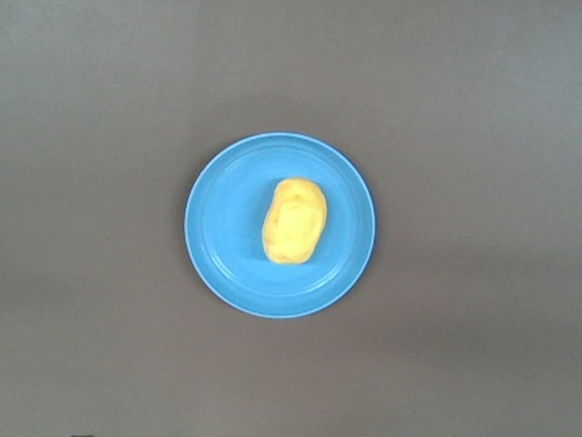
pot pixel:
Pot not visible
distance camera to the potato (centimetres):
51.0
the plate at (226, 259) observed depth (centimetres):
56.6
